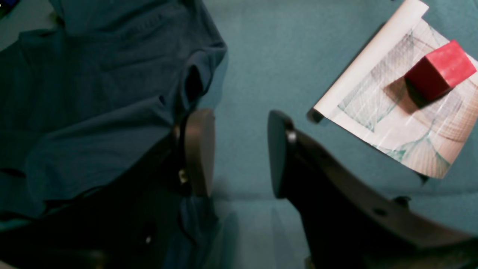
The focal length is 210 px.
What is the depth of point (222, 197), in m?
0.187
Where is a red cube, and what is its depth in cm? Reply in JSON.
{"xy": [441, 71], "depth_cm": 15.1}
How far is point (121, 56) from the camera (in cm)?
25.3
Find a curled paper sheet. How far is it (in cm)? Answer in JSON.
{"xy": [392, 112], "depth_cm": 17.7}
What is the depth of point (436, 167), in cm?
16.3
